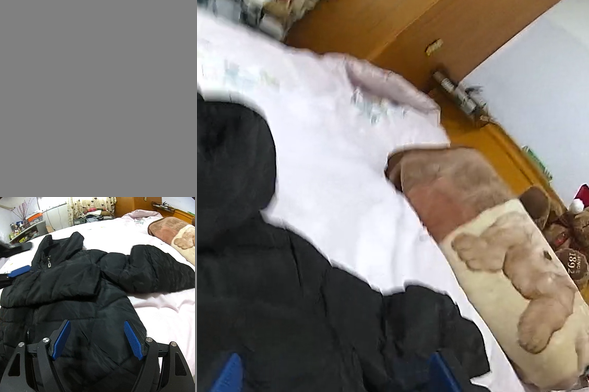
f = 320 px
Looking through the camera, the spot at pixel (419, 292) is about 36.7 centimeters away.
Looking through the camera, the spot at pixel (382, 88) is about 115.8 centimeters away.
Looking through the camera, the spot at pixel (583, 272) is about 84.3 centimeters away.
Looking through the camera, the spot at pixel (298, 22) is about 167.6 centimeters away.
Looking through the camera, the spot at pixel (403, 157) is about 86.5 centimeters away.
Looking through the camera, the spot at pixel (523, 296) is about 67.7 centimeters away.
